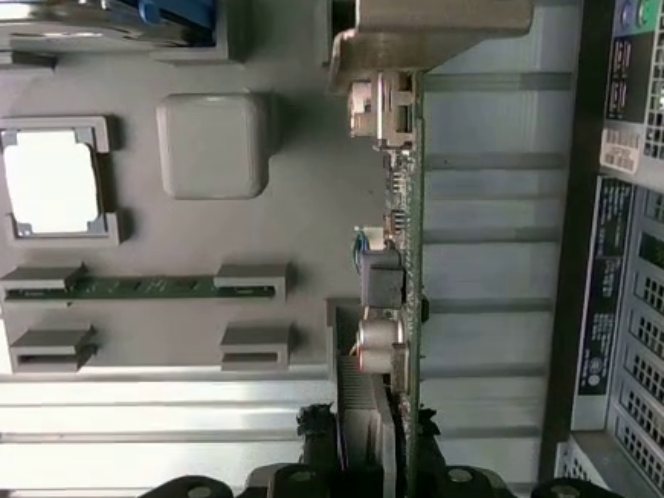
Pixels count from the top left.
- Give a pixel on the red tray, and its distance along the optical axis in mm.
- I can't answer that: there isn't a red tray in the photo.
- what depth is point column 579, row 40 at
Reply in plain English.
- Depth: 280mm.
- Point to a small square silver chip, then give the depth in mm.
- column 52, row 181, 294mm
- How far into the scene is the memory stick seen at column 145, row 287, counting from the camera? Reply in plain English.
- The memory stick seen at column 145, row 287 sits about 309mm away.
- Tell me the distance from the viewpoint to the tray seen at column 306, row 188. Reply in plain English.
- Looks like 311mm.
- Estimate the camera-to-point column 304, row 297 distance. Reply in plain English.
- Roughly 326mm from the viewpoint.
